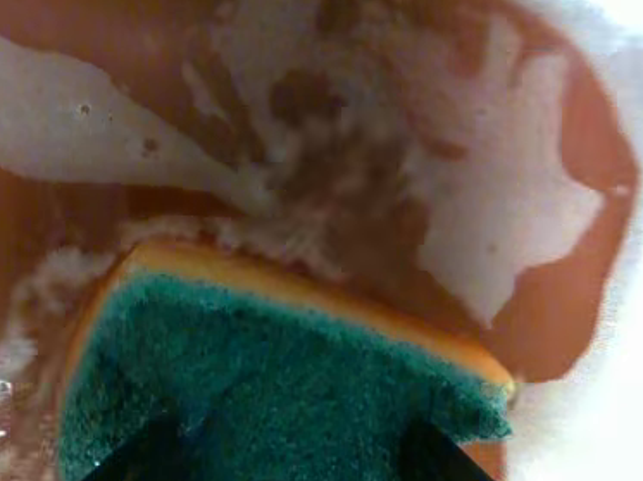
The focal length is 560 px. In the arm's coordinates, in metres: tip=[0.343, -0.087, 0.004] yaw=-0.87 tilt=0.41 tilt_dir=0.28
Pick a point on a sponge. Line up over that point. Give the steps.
Sponge: pixel (295, 371)
Going straight down, the gripper lands at: (284, 450)
Gap right in the picture ≈ 0.002 m
Gap up in the picture ≈ 0.016 m
Picture right, in the arm's axes = (cos(yaw), sin(yaw)) = (cos(-0.87), sin(-0.87)) = (0.645, -0.764)
Picture up, in the arm's axes = (-sin(yaw), cos(yaw)) = (0.764, 0.645)
Move = gap right * picture right + gap up * picture up = 0.002 * (0.645, -0.764) + 0.016 * (0.764, 0.645) = (0.014, 0.009) m
New position = tip + move = (0.343, -0.087) + (0.014, 0.009) = (0.357, -0.078) m
Length of the move = sqrt(0.014^2 + 0.009^2) = 0.017 m
Lined up before moving (within 0.02 m)? 0.017 < 0.02, so yes
